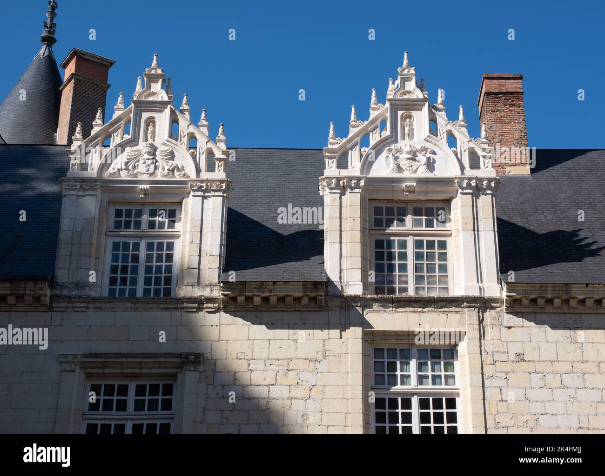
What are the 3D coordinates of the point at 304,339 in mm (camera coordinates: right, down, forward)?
(26, 1622, 14719)

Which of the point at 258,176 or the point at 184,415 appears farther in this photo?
the point at 258,176

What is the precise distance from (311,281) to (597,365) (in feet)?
15.5

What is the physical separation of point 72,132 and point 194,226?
29.2 ft

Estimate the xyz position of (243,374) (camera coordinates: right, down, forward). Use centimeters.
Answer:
(-93, 215, 1444)

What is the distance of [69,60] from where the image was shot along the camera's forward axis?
2405cm

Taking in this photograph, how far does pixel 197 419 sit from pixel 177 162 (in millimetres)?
4726

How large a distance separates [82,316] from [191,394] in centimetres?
230

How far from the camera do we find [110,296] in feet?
50.1

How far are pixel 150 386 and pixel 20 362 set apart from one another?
2.09 m

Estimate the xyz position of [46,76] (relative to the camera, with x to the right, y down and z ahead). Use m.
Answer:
(-7.90, -4.98, 28.38)

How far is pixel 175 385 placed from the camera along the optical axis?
1460 cm

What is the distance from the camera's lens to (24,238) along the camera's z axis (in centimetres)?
1639

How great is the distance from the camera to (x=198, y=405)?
14.2 meters

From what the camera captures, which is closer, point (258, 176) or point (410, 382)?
point (410, 382)

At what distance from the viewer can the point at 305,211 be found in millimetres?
17172

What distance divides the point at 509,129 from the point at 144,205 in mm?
8668

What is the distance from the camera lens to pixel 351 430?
13938mm

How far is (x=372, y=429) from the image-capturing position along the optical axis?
1419 centimetres

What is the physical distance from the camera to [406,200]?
1617 cm
